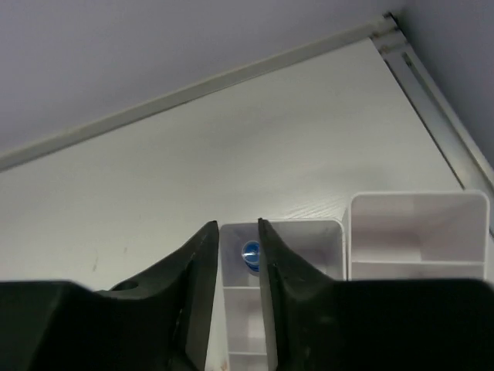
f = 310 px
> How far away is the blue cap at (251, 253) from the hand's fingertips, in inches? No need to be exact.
3 in from the fingertips.
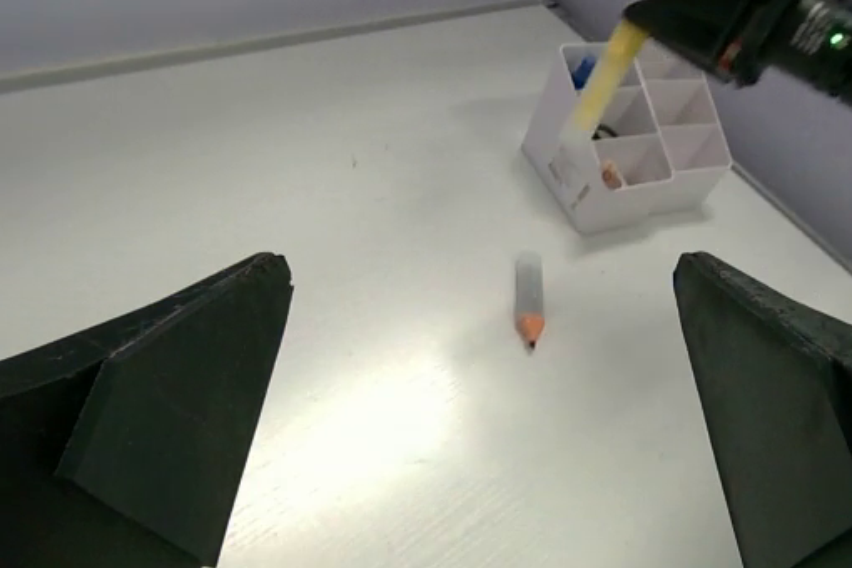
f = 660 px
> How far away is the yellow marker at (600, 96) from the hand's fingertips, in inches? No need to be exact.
15 in from the fingertips.
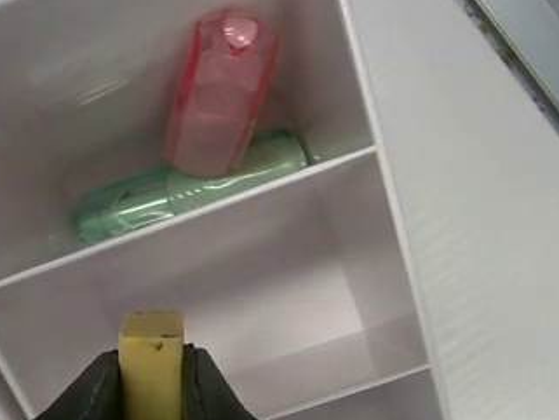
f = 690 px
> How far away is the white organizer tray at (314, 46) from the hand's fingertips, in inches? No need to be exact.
3 in from the fingertips.
